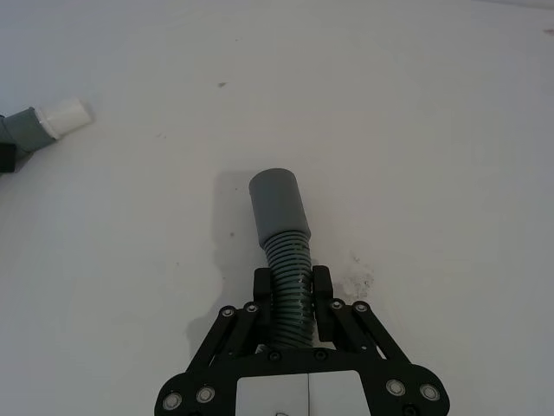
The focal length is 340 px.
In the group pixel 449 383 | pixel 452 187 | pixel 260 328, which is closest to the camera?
pixel 260 328

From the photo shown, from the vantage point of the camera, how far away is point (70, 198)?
0.232 m

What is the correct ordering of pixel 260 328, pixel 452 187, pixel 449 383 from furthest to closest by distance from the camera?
1. pixel 452 187
2. pixel 449 383
3. pixel 260 328

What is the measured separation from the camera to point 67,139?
9.80 inches

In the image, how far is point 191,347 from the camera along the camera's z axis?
18.6 cm

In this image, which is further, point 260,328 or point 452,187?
point 452,187

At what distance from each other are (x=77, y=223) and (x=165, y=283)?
3.09 inches

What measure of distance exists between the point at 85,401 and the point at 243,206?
0.450 ft

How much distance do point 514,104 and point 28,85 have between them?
0.378 metres

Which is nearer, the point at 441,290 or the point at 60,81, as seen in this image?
the point at 441,290

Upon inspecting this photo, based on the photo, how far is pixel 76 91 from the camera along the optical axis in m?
0.263

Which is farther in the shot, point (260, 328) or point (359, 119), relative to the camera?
point (359, 119)

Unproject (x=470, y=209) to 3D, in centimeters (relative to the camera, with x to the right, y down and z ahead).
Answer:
(12.7, 0.1, 22.3)

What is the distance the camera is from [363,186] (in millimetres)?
230

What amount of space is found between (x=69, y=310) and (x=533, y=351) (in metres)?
0.267

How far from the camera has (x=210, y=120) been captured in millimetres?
248

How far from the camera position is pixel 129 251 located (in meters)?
0.213

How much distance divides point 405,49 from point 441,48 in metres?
0.031

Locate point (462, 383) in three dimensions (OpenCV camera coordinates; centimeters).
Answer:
(9.8, 9.4, 18.0)

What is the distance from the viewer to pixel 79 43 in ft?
0.925

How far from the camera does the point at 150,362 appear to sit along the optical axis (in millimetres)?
185

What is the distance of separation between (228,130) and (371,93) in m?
0.113

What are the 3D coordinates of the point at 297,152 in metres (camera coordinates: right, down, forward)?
(0.013, -0.039, 0.239)
